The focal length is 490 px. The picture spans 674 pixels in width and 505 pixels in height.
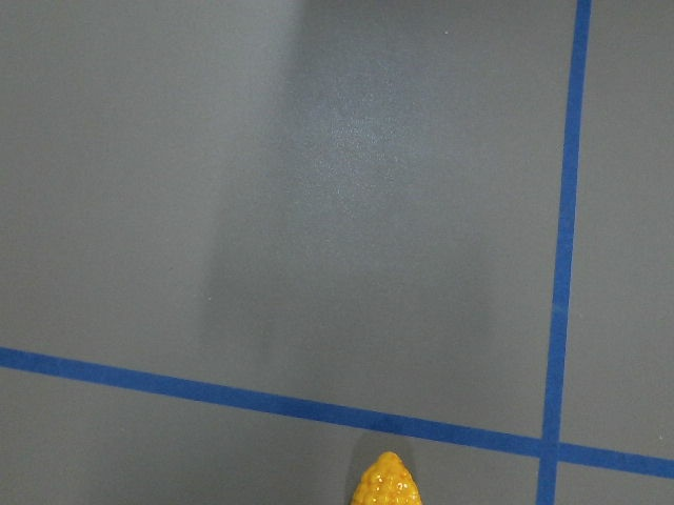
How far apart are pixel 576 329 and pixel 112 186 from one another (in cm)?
27.7

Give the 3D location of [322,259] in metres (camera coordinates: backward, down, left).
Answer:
(-0.276, 0.005, 0.008)

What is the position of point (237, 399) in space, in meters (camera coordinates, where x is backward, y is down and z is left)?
(-0.260, 0.079, 0.053)

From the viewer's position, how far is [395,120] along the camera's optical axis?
0.964ft

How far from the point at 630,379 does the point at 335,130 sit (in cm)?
22.2

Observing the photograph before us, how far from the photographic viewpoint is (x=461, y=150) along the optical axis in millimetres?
293

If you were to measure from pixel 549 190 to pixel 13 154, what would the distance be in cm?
31.2

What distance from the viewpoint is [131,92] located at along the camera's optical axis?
11.28 inches

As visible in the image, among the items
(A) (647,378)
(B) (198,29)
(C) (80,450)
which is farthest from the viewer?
(B) (198,29)

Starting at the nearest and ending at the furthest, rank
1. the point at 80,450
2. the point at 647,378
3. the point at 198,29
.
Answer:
the point at 80,450, the point at 647,378, the point at 198,29

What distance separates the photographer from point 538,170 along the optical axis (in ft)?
0.964

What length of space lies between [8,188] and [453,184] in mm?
254

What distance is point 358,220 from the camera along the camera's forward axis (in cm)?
28.1

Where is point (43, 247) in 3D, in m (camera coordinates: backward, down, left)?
(-0.267, -0.002, 0.161)

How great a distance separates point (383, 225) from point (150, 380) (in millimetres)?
153

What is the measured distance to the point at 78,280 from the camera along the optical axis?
26.5 cm

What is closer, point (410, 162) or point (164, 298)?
point (164, 298)

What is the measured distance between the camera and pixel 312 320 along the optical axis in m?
0.270

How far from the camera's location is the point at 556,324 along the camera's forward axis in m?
0.278

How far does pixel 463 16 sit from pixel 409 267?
16.7 centimetres

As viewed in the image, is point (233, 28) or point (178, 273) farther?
point (233, 28)

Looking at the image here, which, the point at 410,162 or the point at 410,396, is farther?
the point at 410,162

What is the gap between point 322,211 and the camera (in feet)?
0.922
